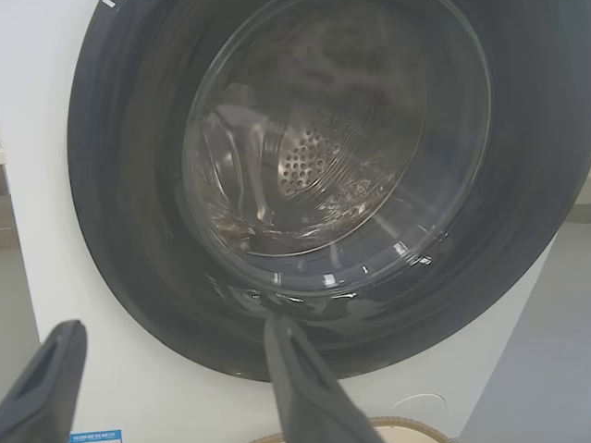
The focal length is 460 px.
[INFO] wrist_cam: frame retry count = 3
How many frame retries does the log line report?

The log line reports 3 frame retries.

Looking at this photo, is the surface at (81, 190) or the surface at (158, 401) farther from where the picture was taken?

The surface at (158, 401).

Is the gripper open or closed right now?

The gripper is open, with a clear gap between its two fingers.

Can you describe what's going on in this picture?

The camera is looking at the front of a white appliance with a large round door, which looks like a front-loading washing machine. Through the glass you can see a shiny metal drum with small holes in it. Two dark gripper fingers reach in from the bottom, and part of a pale rounded object shows at the lower edge.

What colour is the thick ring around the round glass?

The ring around the glass is dark grey.

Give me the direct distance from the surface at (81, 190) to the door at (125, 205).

38mm.

